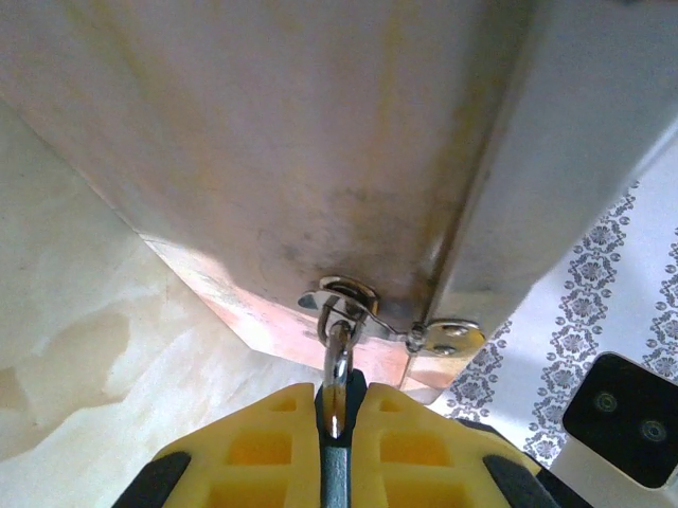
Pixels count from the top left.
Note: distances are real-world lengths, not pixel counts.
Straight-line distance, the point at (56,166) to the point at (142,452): 0.092 meters.
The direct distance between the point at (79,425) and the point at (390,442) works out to 0.075 meters.
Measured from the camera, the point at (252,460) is 0.073 meters away.
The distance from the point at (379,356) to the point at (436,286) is 0.051 meters.
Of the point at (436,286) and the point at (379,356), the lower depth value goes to the point at (436,286).
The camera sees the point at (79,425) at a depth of 0.097 meters.
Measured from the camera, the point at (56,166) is 0.076 meters away.
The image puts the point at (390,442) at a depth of 0.071 meters.
